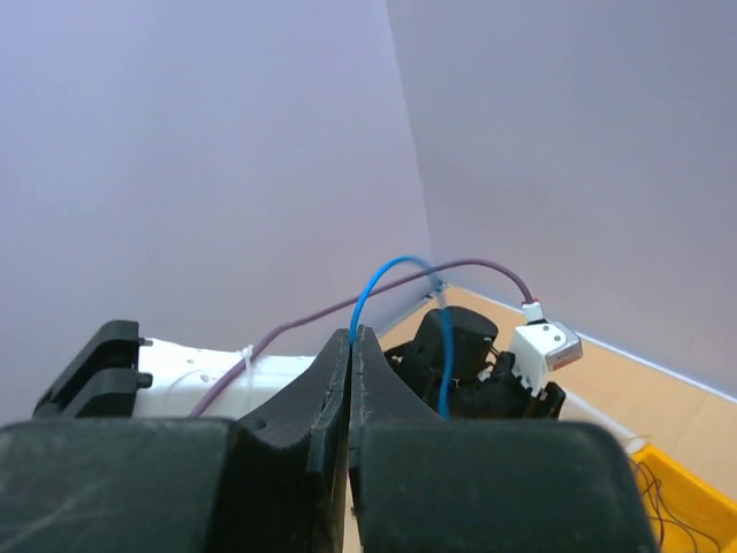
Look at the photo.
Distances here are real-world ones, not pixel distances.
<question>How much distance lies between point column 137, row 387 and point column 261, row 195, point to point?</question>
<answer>Going straight from point column 137, row 387 to point column 261, row 195 covers 451 mm.</answer>
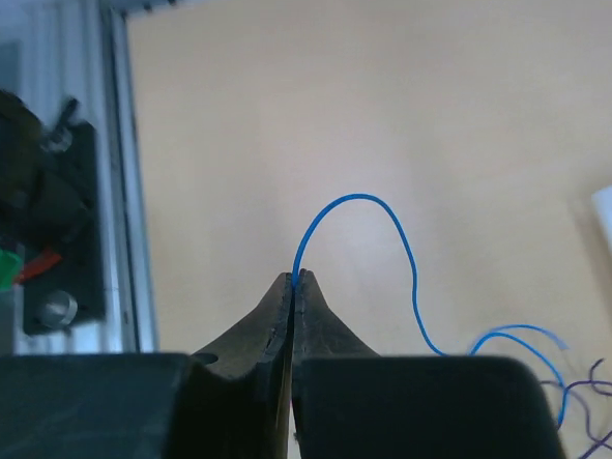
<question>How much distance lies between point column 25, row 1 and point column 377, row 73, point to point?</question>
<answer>Going straight from point column 25, row 1 to point column 377, row 73 covers 422 mm.</answer>
